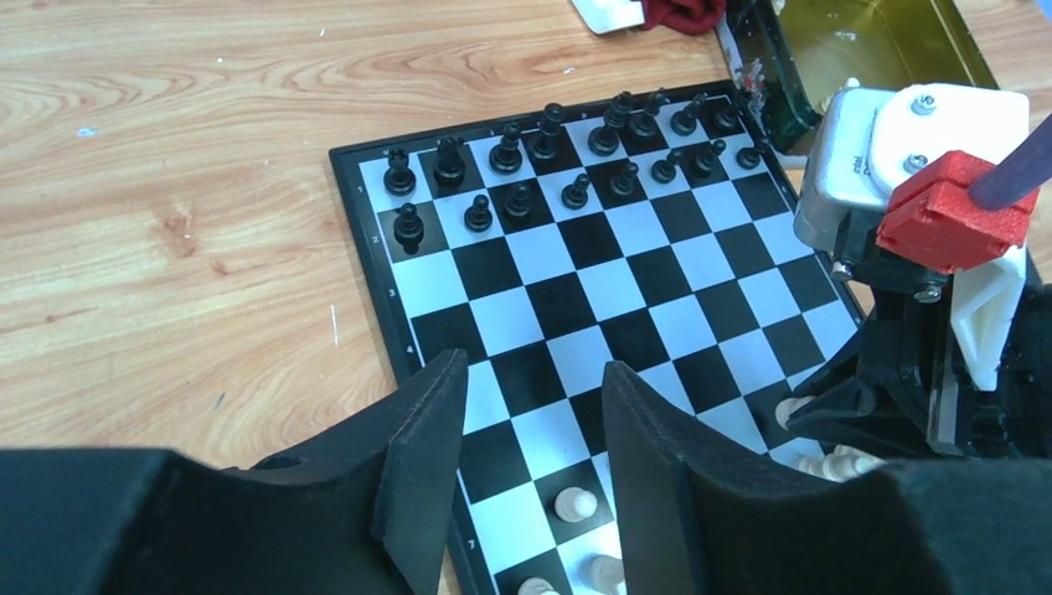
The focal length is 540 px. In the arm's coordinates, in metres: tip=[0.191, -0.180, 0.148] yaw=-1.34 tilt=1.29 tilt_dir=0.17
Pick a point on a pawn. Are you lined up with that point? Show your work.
Pawn: pixel (476, 216)
Going straight down, the gripper lands at: (484, 440)
Offset right in the image: about -0.012 m
Offset up in the image: about 0.116 m
Image right, in the arm's axes = (cos(yaw), sin(yaw)) = (cos(-1.34), sin(-1.34)) = (0.229, -0.973)
Image up, in the arm's axes = (-sin(yaw), cos(yaw)) = (0.973, 0.229)
Move = offset right * image right + offset up * image up = -0.012 * (0.229, -0.973) + 0.116 * (0.973, 0.229) = (0.110, 0.038) m
Target = tip + move = (0.191, -0.180) + (0.110, 0.038) = (0.301, -0.142) m
Length of the move = sqrt(0.110^2 + 0.038^2) = 0.116 m
Lined up (within 0.02 m)? 0.116 >= 0.02, so no
